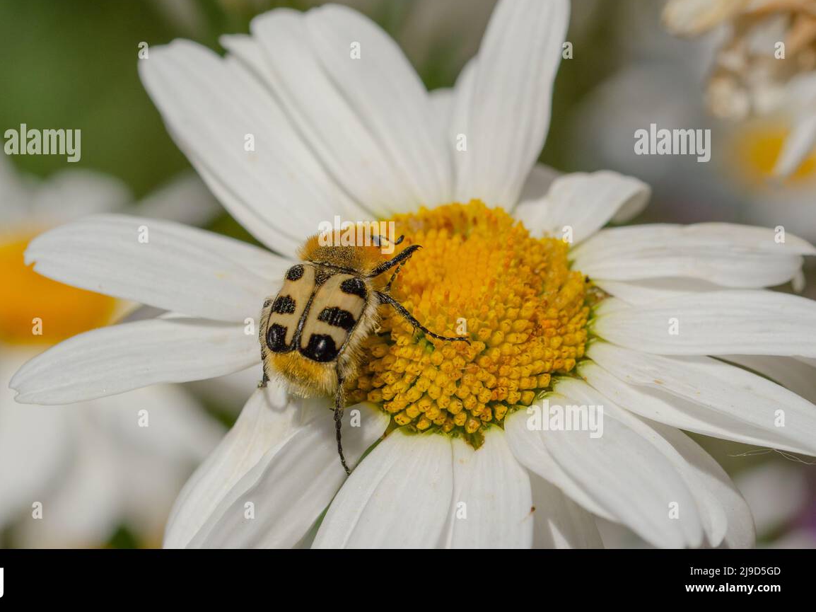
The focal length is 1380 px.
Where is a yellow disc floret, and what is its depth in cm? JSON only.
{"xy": [481, 309], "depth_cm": 9.3}
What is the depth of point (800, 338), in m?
0.087
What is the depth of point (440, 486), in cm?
8.9
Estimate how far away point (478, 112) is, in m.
0.103
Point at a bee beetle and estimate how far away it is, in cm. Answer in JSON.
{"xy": [329, 319], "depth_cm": 8.7}
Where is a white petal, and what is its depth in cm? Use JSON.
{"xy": [159, 265], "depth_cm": 9.6}
